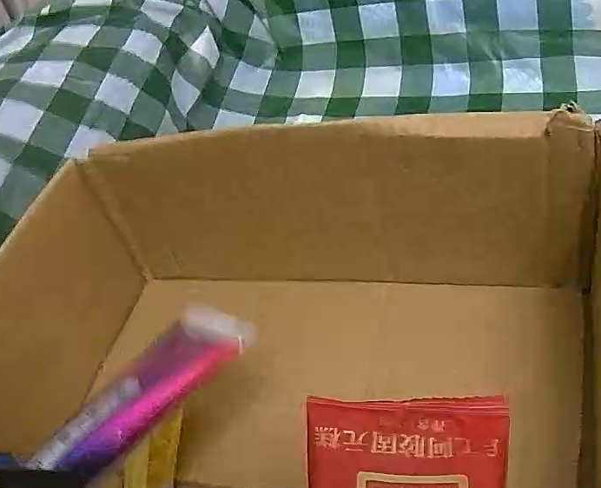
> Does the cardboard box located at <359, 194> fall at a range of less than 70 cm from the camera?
yes
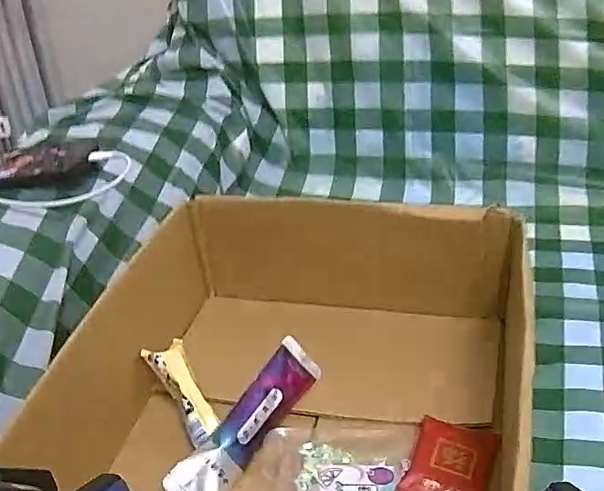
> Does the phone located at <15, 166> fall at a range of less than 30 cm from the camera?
no
